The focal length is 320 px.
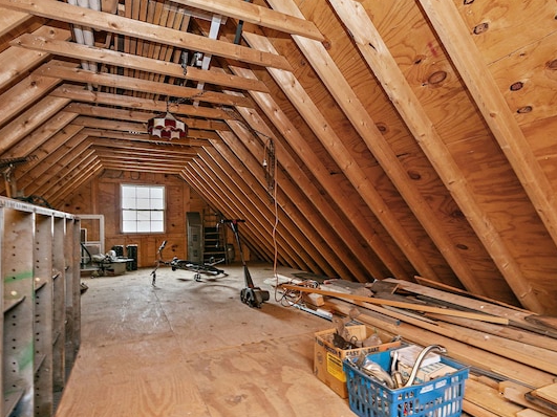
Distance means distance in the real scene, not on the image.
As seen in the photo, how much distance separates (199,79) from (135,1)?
720 mm

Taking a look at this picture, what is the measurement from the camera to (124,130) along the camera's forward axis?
4.29m

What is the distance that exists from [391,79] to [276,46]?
3.45 feet

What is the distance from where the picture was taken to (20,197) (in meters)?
3.62

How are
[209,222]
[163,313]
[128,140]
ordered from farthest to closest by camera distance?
[209,222] → [128,140] → [163,313]

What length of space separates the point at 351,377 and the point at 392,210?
1.77 m

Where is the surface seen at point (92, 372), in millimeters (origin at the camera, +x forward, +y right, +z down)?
(2297, -1378, 1217)

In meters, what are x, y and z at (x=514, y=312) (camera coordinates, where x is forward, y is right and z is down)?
(2.69, 1.93, 0.86)

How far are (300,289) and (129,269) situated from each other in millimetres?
4735

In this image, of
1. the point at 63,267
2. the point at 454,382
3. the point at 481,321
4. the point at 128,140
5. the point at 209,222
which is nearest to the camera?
the point at 454,382

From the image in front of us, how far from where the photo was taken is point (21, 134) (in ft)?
9.83

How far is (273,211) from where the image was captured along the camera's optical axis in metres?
5.03

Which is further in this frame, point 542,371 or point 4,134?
point 4,134

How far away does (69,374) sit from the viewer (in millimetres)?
2248

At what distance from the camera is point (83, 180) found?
6973 mm

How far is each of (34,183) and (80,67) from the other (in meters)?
2.84

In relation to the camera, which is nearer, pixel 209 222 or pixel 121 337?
pixel 121 337

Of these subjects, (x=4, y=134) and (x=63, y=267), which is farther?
(x=4, y=134)

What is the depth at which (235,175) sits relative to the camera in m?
5.28

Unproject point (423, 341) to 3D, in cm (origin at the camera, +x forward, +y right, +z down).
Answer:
(261, 116, 107)

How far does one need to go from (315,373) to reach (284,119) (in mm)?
2233

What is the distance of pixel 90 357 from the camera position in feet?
8.33

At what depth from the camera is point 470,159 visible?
86.4 inches
